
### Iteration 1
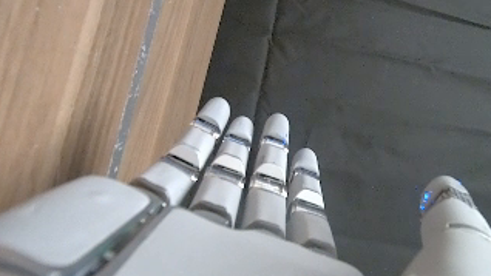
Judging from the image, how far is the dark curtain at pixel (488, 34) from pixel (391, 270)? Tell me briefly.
It's about 41.4 cm.

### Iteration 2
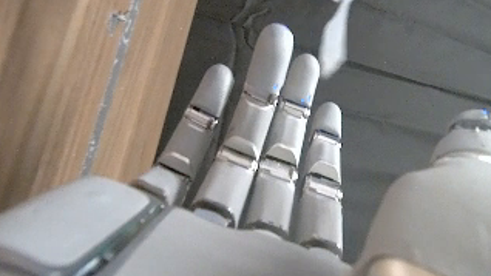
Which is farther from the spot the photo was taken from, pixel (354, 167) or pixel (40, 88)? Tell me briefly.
That's pixel (354, 167).
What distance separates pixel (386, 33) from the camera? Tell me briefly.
Around 61.5 cm.
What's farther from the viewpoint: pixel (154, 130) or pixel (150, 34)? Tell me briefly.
The more distant is pixel (154, 130).

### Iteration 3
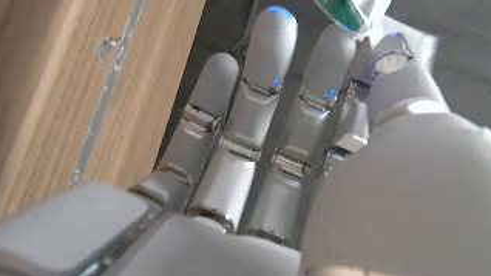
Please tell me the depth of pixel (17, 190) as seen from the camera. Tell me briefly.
Pixel (17, 190) sits about 18.5 cm away.
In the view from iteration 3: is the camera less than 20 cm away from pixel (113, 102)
nope
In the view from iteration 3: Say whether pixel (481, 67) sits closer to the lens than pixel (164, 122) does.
nope
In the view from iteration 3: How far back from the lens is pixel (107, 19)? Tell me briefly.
23.6 cm.
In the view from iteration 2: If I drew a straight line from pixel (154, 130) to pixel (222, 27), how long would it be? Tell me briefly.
I get 21.3 cm.
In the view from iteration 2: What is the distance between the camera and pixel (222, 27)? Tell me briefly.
Looks like 59.5 cm.
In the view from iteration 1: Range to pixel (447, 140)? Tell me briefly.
The depth is 54.7 cm.
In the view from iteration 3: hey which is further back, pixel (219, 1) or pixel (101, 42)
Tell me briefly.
Pixel (219, 1), it's more distant.
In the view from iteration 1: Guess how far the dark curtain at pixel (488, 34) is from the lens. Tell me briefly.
The camera is 55.1 cm from the dark curtain at pixel (488, 34).
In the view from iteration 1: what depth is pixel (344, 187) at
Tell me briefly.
Roughly 55.2 cm from the viewpoint.
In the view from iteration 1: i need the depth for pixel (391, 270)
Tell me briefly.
Roughly 54.5 cm from the viewpoint.
